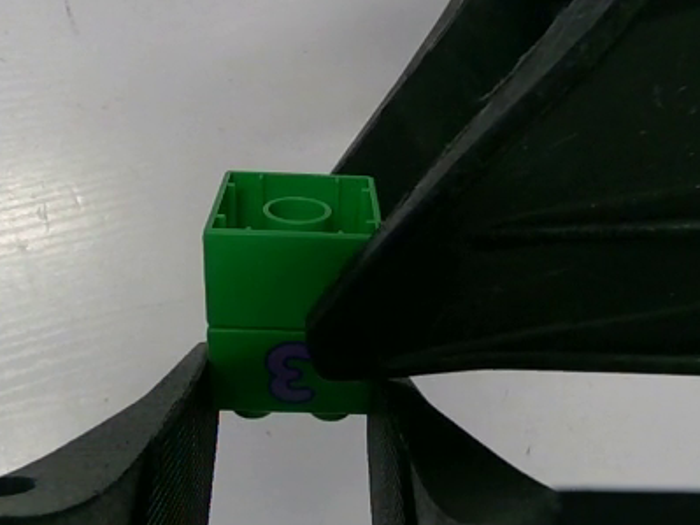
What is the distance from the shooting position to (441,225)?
4.22 inches

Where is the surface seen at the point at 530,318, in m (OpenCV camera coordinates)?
(0.029, 0.009, 0.112)

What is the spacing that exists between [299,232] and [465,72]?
0.064m

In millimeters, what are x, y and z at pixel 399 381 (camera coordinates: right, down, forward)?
(8, 21, 120)

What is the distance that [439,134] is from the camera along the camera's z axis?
0.158m

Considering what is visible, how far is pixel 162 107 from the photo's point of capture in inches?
12.84

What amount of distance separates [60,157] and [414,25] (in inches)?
7.63

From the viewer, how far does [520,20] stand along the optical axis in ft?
0.508

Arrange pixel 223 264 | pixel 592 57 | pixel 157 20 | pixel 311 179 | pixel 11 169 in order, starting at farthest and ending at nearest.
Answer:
1. pixel 157 20
2. pixel 11 169
3. pixel 311 179
4. pixel 223 264
5. pixel 592 57

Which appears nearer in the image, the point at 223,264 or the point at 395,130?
the point at 223,264

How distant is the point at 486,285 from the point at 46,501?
0.072 metres

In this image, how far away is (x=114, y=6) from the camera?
321 millimetres

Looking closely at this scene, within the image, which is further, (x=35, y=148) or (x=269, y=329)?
(x=35, y=148)

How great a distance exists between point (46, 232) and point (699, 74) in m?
0.282

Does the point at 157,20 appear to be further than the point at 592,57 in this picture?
Yes

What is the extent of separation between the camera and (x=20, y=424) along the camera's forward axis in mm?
301

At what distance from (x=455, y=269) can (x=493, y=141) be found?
0.021m

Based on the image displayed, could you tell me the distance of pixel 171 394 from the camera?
0.109 m

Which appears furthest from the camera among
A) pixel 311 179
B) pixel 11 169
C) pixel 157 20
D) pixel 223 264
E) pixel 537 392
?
pixel 537 392

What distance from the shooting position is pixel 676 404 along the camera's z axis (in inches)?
16.28

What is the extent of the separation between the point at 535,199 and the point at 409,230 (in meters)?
0.020

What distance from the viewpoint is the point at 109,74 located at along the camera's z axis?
31.9 centimetres

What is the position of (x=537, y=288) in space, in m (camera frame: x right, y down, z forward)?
(0.030, 0.004, 0.110)
